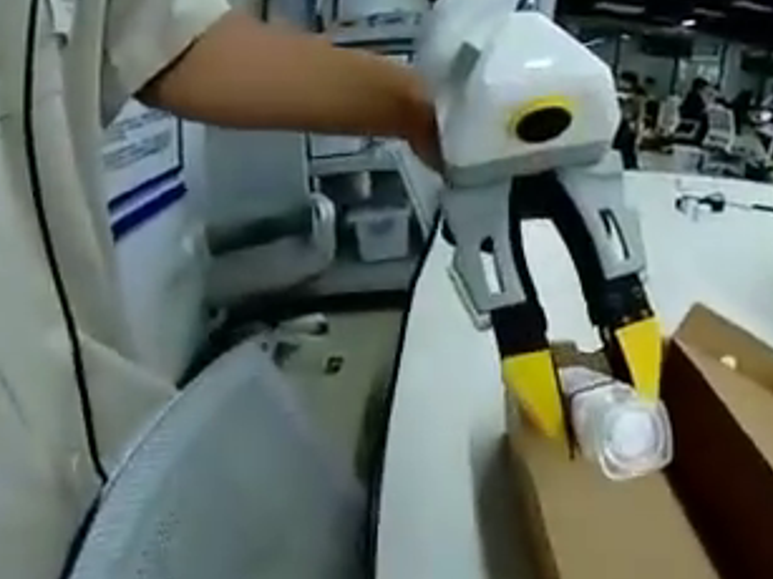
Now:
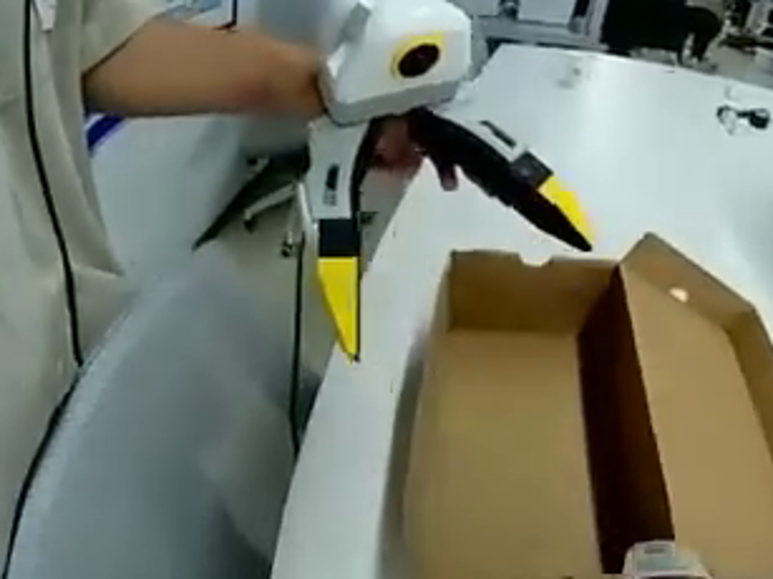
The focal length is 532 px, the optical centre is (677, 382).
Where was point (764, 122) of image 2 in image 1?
[720, 205]
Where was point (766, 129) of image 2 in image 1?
[724, 211]
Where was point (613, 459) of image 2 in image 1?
[725, 521]
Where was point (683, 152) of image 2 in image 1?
[661, 244]
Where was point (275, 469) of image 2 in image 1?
out of view
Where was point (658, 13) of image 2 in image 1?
hidden
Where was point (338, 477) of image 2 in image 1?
out of view
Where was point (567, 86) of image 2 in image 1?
hidden
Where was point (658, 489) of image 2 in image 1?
out of view
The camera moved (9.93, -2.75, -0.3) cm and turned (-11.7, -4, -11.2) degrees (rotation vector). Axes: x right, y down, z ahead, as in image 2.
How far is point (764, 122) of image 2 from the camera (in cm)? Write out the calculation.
Same point in image 1: (720, 205)
Lens distortion: too large to triangulate
Depth ~ 120.9 cm
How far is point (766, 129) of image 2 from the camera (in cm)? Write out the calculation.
Same point in image 1: (724, 211)
Lens distortion: too large to triangulate
Depth ~ 120.5 cm
